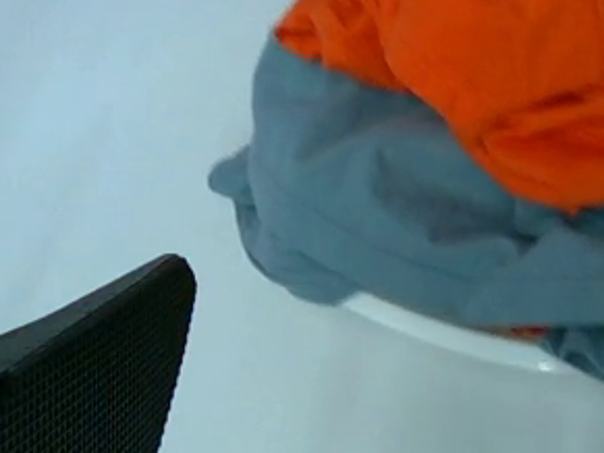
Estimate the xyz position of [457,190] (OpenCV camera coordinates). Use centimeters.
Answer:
(7.7, -1.8, 39.8)

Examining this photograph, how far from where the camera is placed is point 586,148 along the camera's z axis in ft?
1.184

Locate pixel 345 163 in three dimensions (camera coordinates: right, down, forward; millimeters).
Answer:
(22, -32, 411)

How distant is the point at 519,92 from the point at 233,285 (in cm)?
26.2

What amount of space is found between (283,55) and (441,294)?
176mm

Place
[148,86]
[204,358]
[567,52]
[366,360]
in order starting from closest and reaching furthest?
[567,52] < [366,360] < [204,358] < [148,86]

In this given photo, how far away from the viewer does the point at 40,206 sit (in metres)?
0.650

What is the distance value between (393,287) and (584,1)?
16.0 centimetres

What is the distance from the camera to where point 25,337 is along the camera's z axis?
11.2cm

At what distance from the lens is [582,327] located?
0.347 m

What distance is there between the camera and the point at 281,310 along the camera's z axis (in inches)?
20.83

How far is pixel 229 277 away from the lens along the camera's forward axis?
555 mm

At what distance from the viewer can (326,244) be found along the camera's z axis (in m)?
0.412

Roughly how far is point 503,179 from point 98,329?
28.9cm

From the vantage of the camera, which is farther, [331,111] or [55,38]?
[55,38]

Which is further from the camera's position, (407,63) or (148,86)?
(148,86)

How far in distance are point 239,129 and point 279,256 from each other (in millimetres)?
195

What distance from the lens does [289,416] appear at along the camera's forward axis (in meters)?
0.499

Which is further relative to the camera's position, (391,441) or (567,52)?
(391,441)

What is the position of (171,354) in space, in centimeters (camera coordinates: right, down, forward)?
(-2.2, 2.2, 14.8)

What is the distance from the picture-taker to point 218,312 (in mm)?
548

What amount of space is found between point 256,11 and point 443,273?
34.5 centimetres

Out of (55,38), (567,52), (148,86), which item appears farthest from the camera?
(55,38)
